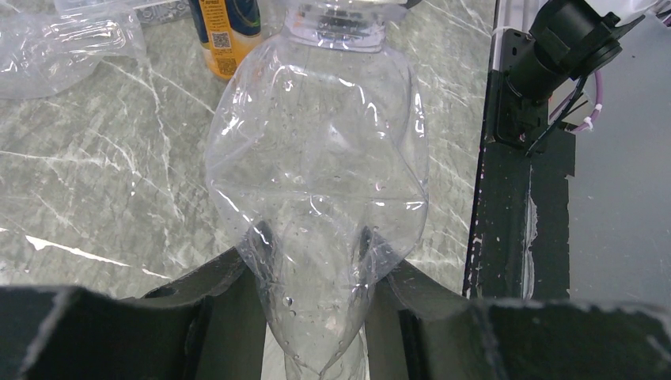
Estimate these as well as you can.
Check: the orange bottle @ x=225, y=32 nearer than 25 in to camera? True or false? True.
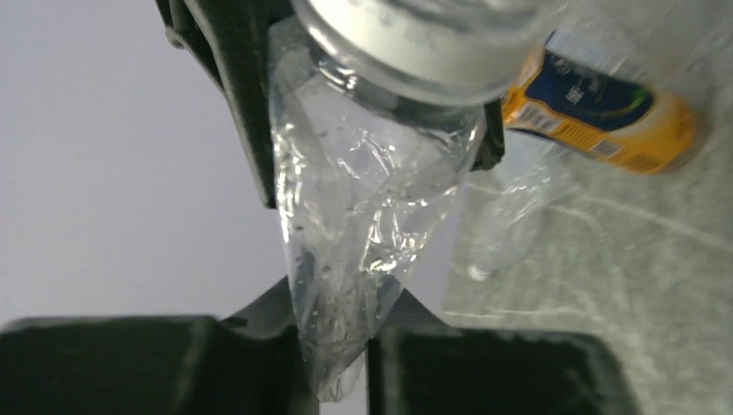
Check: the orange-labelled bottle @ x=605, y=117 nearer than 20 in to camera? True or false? True.
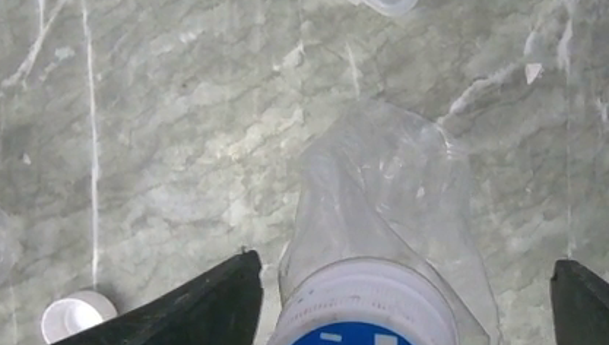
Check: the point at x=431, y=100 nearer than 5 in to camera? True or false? False.
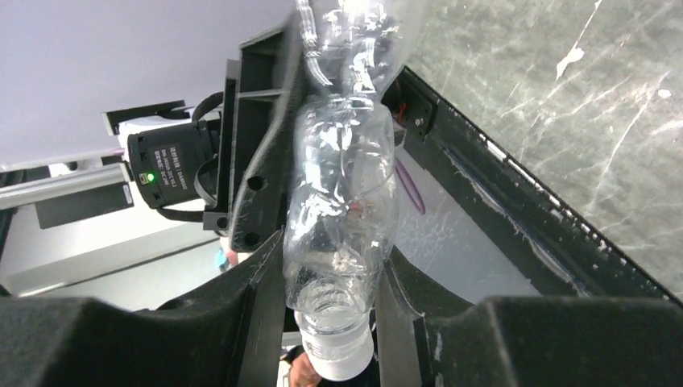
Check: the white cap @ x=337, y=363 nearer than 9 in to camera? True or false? True.
